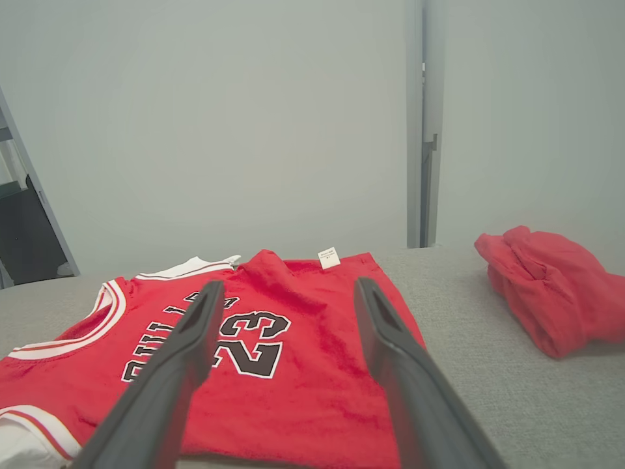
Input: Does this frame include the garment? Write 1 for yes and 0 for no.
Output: 1
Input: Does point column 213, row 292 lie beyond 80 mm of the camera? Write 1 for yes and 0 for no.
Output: 1
